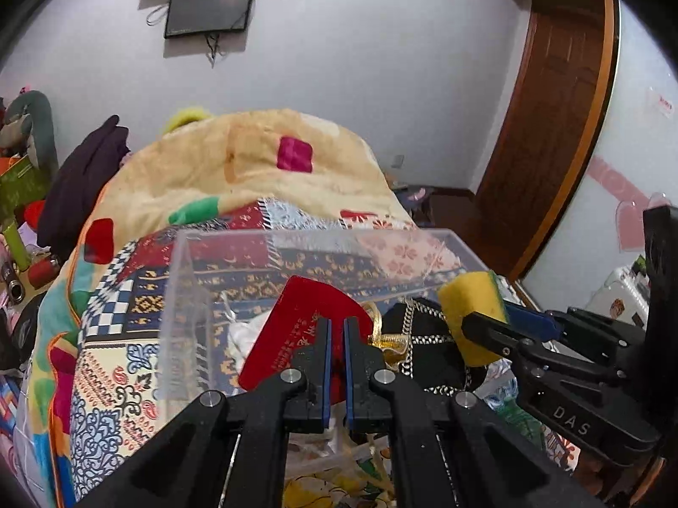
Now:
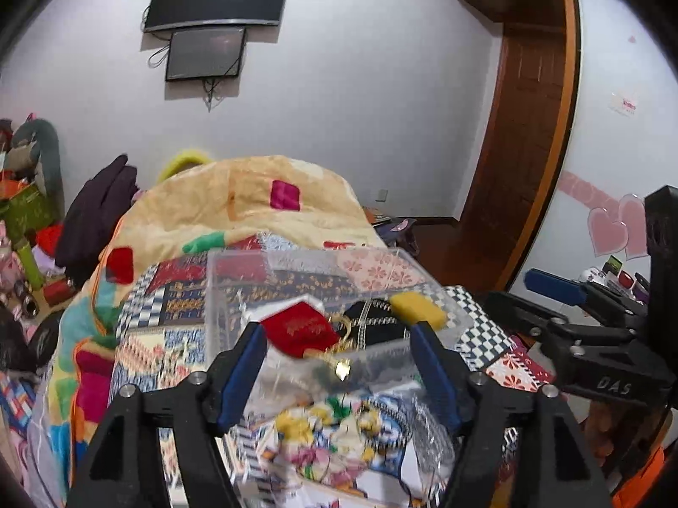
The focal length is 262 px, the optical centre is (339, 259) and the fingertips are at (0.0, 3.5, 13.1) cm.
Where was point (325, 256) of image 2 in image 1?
[342, 230]
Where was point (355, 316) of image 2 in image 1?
[393, 329]
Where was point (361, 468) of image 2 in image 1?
out of view
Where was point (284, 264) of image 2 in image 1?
[292, 240]
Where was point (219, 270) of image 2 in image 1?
[203, 251]
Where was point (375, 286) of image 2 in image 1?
[405, 271]
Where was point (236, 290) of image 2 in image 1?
[225, 282]
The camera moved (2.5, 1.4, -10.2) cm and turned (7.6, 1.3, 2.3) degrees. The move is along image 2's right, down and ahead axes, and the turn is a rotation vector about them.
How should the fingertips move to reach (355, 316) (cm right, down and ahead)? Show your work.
Same point in image 1: (393, 329)
Lens distortion: small
Without the rotation = (393, 329) rotated by (-7.6, -1.3, -2.3) degrees = (393, 365)
Shift in y = 365 − 316 = 49 px
Pixels from centre = 365 − 259 = 106 px
Depth = (focal length × move down − pixels from centre × move ahead) / shift = (262 × 1.4 − 106 × (-10.2)) / 49 = (366.8 − (-1081.2)) / 49 = 1448 / 49 = 29.6 cm
Right of the camera ≈ 1.9 cm
Down from the camera ≈ 6.6 cm
From the fingertips = (right, down, depth) − fingertips = (1.9, 6.6, 29.6) − (0.0, 3.5, 13.1) = (1.9, 3.1, 16.5) cm
Between the fingers? no
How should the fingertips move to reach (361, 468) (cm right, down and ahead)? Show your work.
Same point in image 1: out of view, so can't triangulate
Depth ≈ 15.4 cm
Right of the camera ≈ 1.7 cm
Down from the camera ≈ 16.2 cm
From the fingertips = (right, down, depth) − fingertips = (1.7, 16.2, 15.4) − (0.0, 3.5, 13.1) = (1.7, 12.7, 2.3) cm
Between the fingers? no
